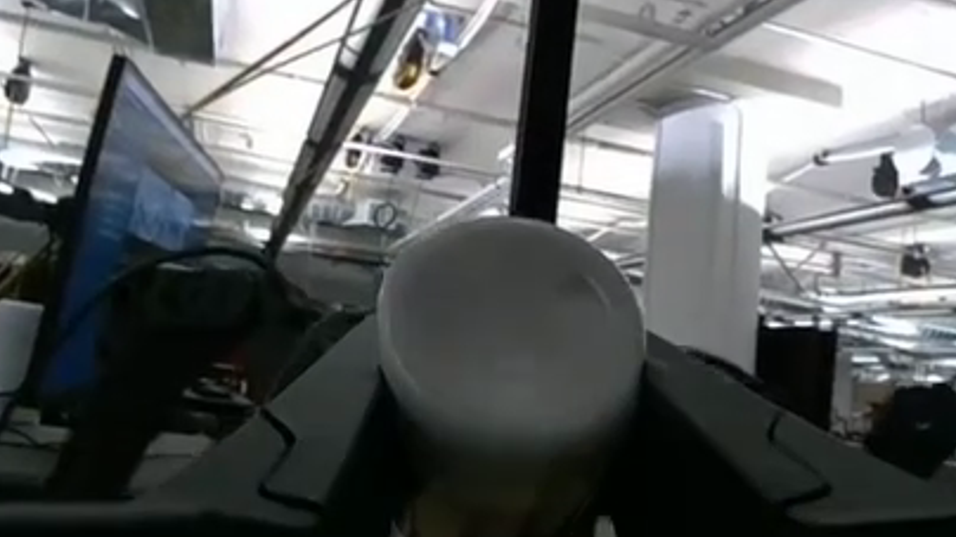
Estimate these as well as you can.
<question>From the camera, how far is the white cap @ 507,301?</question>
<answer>8.7 cm</answer>
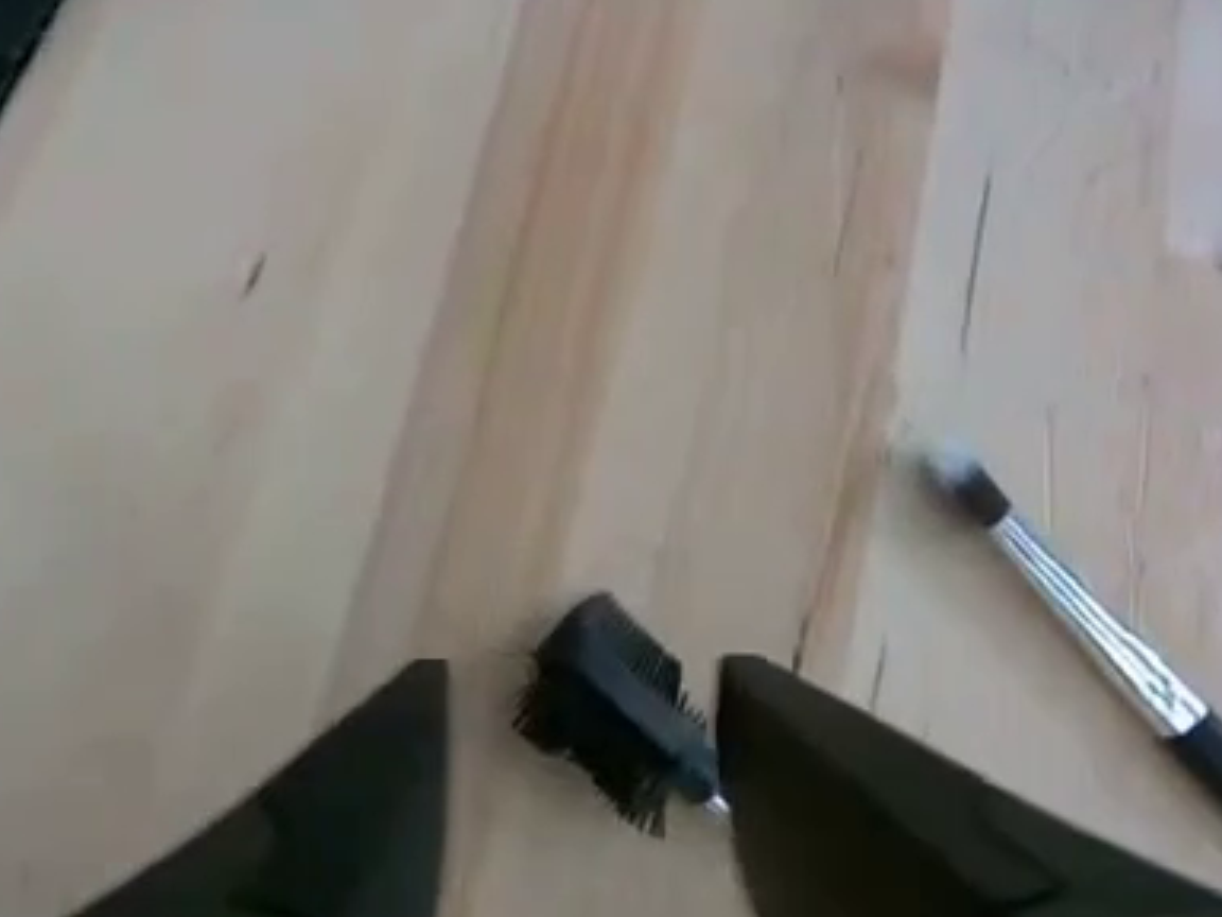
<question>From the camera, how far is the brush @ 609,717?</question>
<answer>13.5 cm</answer>
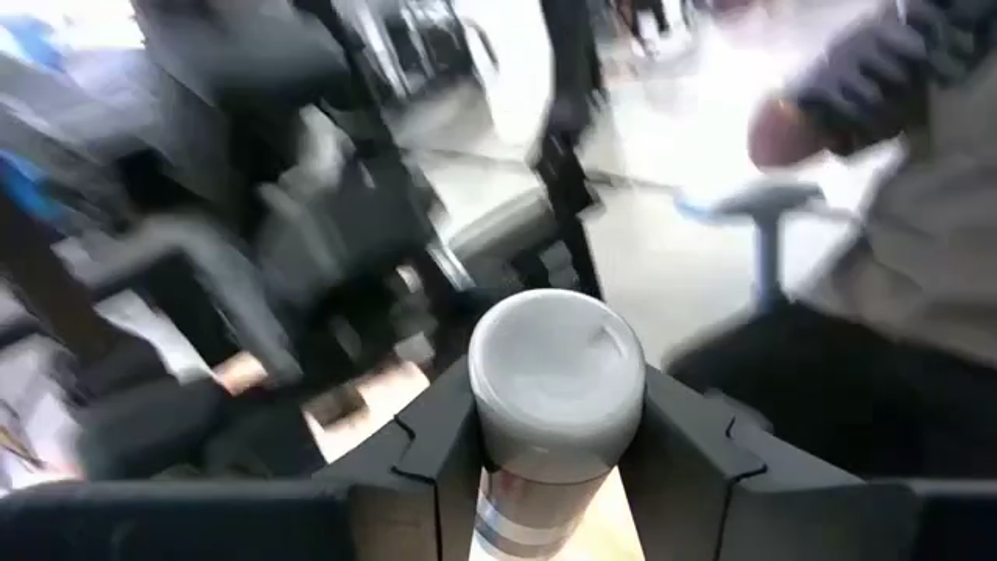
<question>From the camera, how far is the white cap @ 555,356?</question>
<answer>8.7 cm</answer>
